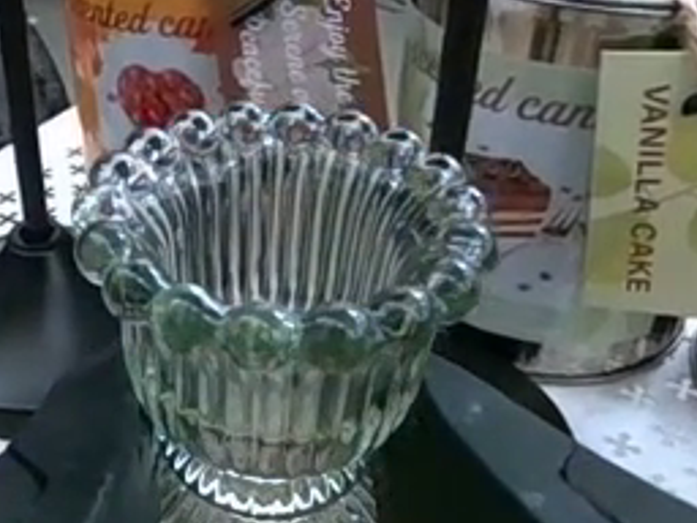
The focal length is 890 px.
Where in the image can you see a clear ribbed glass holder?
(276, 317)

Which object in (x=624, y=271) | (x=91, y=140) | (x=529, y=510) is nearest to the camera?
(x=529, y=510)

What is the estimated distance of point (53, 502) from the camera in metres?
0.06

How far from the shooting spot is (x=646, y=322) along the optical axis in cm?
20.2

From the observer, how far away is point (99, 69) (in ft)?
0.69

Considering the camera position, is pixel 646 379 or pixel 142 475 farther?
pixel 646 379

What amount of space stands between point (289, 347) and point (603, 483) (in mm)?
26

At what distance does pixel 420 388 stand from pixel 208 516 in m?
0.03

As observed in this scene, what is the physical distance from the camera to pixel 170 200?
90 mm

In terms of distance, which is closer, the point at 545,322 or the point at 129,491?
the point at 129,491

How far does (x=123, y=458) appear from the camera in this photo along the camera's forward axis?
7.1cm

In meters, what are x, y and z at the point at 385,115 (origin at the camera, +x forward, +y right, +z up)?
(0.196, 0.007, 0.032)

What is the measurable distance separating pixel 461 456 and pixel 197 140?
1.62 inches

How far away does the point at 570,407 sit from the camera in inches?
8.06

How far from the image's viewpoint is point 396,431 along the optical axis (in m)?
0.09

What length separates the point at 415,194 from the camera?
0.09 m

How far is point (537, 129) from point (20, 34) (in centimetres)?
10.1

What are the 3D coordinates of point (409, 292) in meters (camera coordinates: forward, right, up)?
(0.078, 0.005, -0.003)
